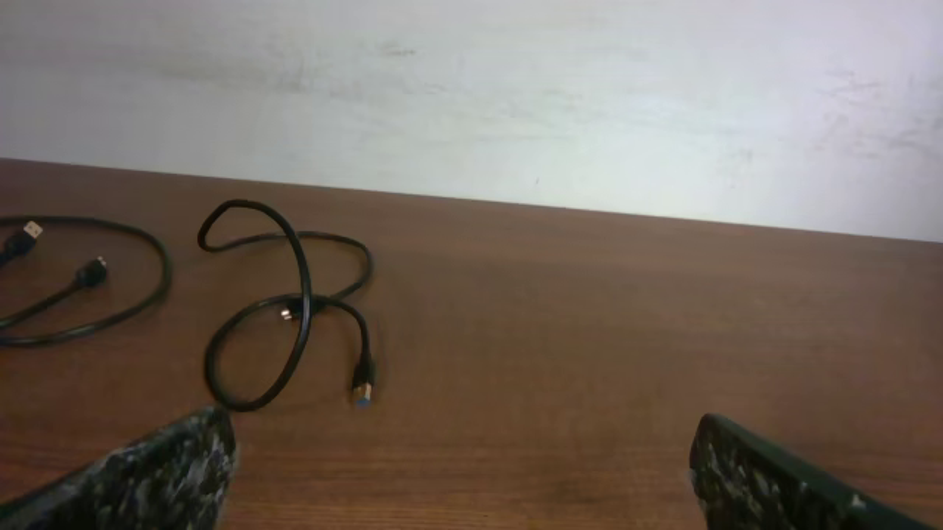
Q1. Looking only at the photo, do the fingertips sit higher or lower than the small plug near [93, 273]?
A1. lower

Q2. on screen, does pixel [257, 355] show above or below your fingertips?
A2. above

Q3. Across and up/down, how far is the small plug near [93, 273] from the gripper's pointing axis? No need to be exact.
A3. 311 mm left; 104 mm down

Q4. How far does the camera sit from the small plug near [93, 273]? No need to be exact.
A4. 388 mm

